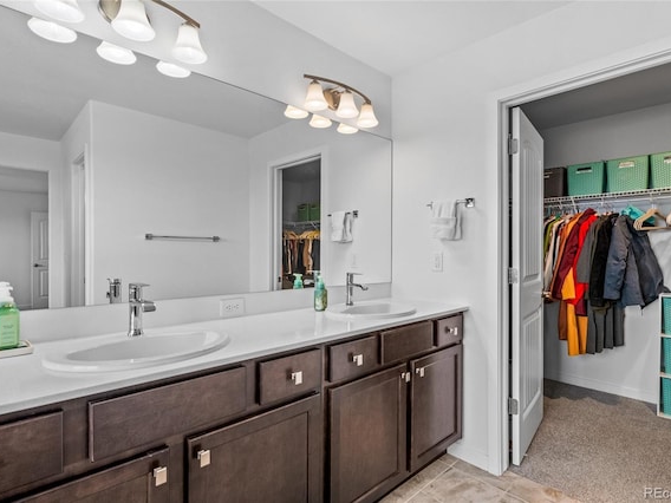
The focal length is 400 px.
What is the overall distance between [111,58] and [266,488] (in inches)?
66.4

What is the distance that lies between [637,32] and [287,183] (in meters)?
1.76

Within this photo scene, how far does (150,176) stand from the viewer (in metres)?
1.70

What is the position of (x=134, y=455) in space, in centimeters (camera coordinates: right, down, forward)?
(-53, 54, 107)

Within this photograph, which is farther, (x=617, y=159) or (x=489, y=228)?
(x=617, y=159)

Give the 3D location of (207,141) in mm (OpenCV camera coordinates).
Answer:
(-595, -514, 1868)

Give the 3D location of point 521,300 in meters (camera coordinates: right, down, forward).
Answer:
(1.05, 0.28, 2.22)

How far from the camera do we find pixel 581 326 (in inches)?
125

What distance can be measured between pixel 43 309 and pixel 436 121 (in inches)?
86.3

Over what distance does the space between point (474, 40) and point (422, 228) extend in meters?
1.11

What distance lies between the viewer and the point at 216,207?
6.28 ft

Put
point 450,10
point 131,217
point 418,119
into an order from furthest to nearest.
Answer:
point 418,119 > point 450,10 > point 131,217

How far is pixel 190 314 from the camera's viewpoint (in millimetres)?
1783

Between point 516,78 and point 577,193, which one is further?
point 577,193

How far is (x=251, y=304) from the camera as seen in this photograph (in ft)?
6.59

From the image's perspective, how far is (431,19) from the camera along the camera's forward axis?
2.06m

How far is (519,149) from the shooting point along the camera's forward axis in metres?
2.19

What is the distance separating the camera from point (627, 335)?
10.7 feet

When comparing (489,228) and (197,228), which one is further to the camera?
(489,228)

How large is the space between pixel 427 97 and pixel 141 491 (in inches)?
95.1

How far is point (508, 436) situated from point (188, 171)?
2.18 m

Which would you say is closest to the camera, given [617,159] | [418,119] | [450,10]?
[450,10]

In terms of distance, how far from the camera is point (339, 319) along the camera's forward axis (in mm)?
1905
